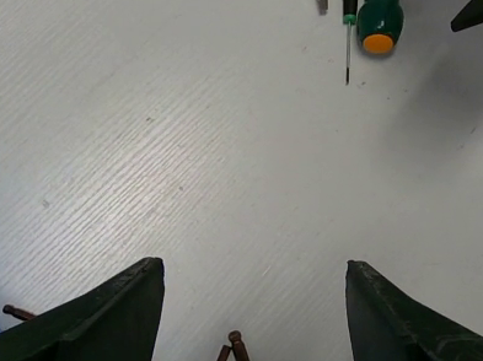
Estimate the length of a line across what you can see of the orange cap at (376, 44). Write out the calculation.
Physical size ≈ 2.2 cm
Edges: (363, 44), (393, 44)
Apparent size = 393 − 363 = 30 px
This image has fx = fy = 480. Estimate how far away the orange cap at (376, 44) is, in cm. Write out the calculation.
Depth = focal length × physical size ÷ apparent size = 480 × 2.2 ÷ 30 = 35.2 cm
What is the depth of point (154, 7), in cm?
34.8
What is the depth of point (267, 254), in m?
0.342
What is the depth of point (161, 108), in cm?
34.1
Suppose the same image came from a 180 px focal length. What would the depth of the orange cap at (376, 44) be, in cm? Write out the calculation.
Depth = focal length × physical size ÷ apparent size = 180 × 2.2 ÷ 30 = 13.2 cm
